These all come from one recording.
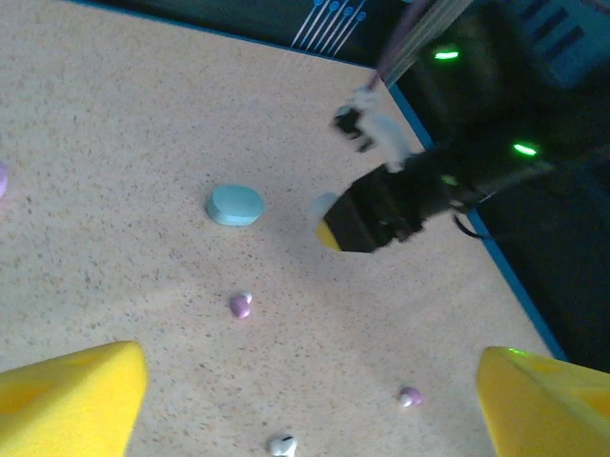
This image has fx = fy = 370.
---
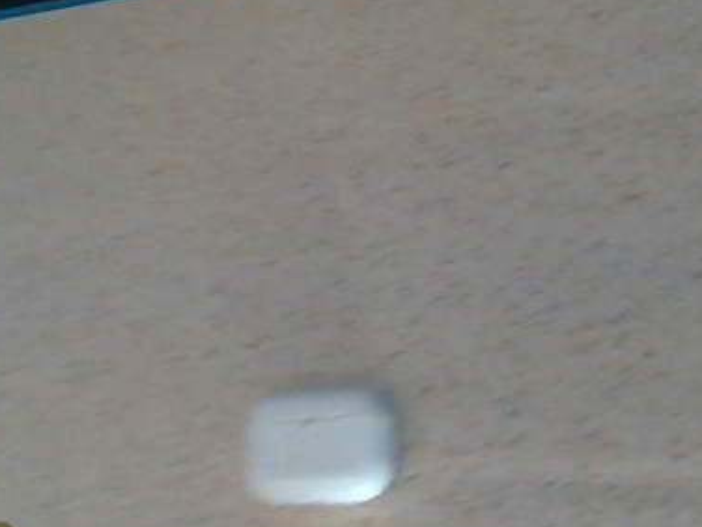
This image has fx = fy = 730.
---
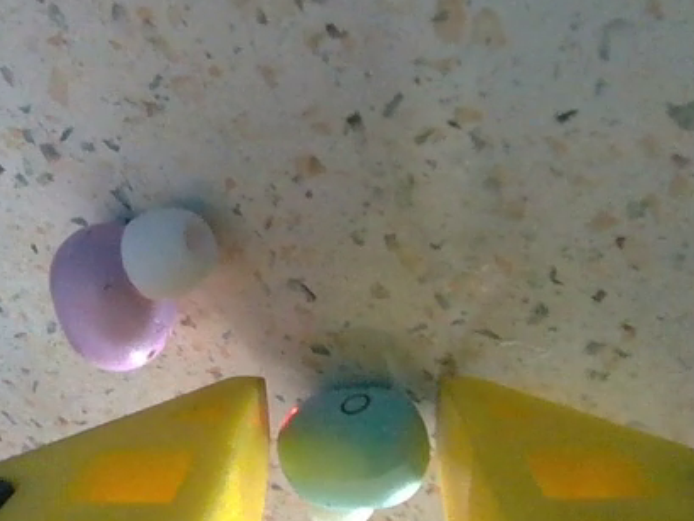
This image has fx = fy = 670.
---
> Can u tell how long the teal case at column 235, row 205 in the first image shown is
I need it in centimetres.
6.3 cm end to end.
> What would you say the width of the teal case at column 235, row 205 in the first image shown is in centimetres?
I'd put it at 4.5 cm.
